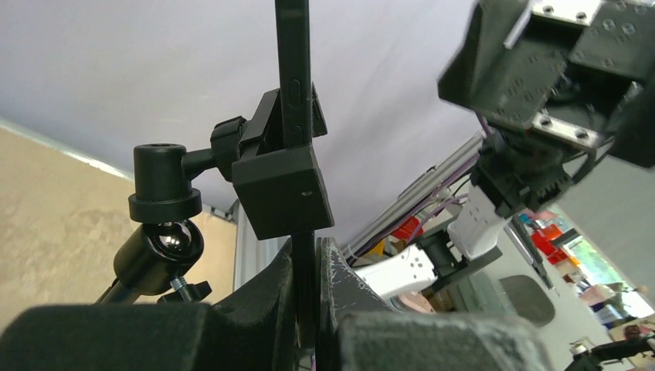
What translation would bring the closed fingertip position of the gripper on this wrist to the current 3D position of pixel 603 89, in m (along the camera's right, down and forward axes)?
(0.173, -0.085, 0.052)

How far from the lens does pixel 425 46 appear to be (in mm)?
530

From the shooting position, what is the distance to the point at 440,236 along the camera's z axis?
53.5 cm

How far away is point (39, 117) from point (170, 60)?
0.225 m

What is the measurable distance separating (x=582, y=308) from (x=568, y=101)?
93.83 inches

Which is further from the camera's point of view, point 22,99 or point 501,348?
point 22,99

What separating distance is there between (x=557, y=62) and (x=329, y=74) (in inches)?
14.86

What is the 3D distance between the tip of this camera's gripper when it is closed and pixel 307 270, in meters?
0.040

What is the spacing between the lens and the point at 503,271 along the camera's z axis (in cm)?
235.9

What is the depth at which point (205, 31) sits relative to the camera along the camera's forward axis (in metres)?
0.466

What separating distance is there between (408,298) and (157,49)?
2.306ft

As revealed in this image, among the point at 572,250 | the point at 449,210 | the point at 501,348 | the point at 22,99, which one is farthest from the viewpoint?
the point at 572,250

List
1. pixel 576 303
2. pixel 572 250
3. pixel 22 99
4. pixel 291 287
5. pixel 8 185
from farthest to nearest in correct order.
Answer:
pixel 572 250 > pixel 576 303 > pixel 22 99 > pixel 8 185 > pixel 291 287

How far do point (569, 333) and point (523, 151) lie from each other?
2.281 metres

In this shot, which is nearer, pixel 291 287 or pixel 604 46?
pixel 291 287

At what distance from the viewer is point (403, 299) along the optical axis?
76.1 centimetres

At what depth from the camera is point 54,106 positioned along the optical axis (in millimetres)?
499

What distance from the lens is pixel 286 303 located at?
0.091 m

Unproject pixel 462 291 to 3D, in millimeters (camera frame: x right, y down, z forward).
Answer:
(786, 623, 2001)

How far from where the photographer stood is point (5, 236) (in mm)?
370

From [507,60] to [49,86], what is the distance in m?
0.594

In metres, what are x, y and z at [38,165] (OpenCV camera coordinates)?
(-0.402, -0.031, 0.449)

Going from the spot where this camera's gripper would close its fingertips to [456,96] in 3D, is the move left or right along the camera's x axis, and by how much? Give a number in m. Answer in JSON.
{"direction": "right", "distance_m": 0.085}

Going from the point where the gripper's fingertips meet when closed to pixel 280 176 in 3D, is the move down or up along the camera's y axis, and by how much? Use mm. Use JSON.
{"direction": "up", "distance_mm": 28}

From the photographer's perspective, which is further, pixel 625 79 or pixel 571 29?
pixel 571 29

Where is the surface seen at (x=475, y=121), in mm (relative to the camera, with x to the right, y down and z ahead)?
(278, -130, 642)

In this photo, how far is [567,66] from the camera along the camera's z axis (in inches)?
8.03
